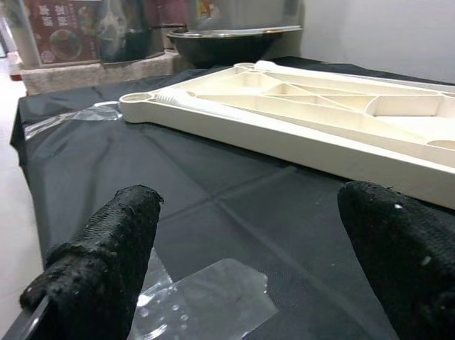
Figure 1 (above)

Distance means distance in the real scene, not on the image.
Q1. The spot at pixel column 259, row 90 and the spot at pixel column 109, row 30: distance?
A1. 0.673 m

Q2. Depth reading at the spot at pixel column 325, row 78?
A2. 0.553 m

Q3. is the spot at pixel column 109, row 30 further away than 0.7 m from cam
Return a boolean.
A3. true

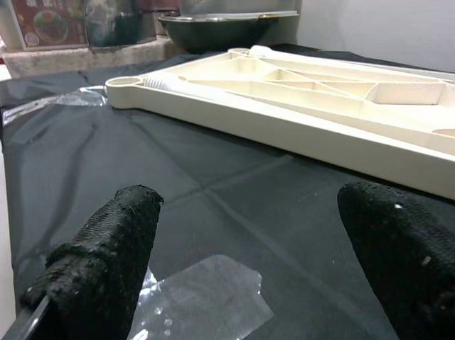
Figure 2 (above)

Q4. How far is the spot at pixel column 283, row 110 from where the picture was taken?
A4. 0.332 m

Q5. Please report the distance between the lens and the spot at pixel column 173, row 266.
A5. 0.185 m

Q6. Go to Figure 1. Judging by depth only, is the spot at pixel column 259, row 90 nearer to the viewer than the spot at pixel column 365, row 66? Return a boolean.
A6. true

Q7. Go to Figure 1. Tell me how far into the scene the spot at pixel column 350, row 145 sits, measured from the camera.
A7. 0.303 m

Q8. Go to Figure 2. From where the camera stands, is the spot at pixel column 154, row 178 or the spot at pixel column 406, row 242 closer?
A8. the spot at pixel column 406, row 242

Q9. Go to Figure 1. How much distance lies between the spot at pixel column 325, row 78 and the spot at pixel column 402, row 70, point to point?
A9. 0.348 m

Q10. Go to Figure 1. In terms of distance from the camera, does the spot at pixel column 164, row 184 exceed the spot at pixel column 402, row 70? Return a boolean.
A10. false

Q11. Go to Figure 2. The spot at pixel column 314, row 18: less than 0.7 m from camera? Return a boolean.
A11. false

